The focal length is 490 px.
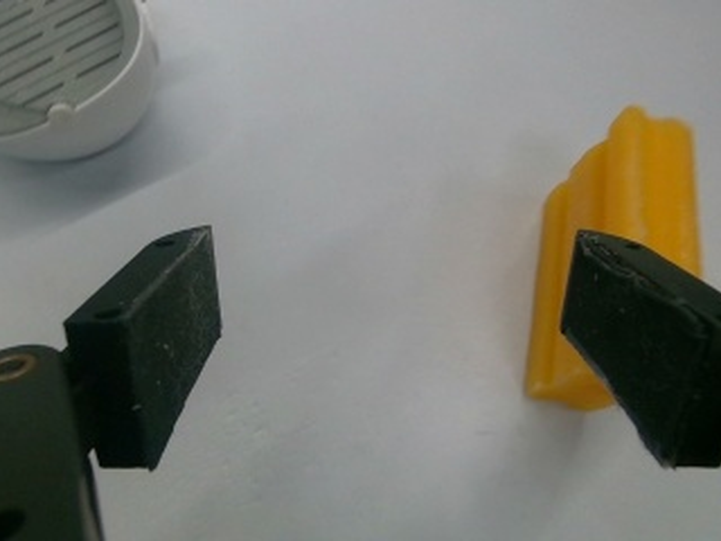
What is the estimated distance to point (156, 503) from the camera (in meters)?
0.169

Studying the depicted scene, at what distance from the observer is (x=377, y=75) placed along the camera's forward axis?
0.908 ft

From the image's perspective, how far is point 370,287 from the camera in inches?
8.59

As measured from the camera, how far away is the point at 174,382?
8.6cm

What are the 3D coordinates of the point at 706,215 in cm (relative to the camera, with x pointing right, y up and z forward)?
(18.8, 3.0, 26.4)

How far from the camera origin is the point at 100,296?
7.6cm

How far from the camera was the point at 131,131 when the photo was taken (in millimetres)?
237

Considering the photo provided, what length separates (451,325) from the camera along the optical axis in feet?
0.708

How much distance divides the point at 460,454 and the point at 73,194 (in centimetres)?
20.1

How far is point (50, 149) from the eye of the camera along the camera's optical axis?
19.5cm

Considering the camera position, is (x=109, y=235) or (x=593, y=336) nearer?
(x=593, y=336)

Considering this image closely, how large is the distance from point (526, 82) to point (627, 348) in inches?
9.71

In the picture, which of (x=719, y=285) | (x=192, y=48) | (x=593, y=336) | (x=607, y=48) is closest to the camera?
(x=593, y=336)

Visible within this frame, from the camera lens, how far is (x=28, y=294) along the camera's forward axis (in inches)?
7.70

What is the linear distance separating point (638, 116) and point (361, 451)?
6.69 inches

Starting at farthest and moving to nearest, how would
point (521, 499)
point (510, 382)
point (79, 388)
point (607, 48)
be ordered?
point (607, 48) → point (510, 382) → point (521, 499) → point (79, 388)

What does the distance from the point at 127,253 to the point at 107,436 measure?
0.500ft

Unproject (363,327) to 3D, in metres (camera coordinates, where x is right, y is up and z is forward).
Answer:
(0.001, -0.025, 0.209)

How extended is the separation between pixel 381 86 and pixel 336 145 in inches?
2.01

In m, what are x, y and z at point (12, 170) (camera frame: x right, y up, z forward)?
(-0.158, 0.046, 0.219)

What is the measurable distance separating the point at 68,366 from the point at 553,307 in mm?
186

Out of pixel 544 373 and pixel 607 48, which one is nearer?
pixel 544 373

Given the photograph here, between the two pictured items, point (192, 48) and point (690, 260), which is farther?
point (192, 48)
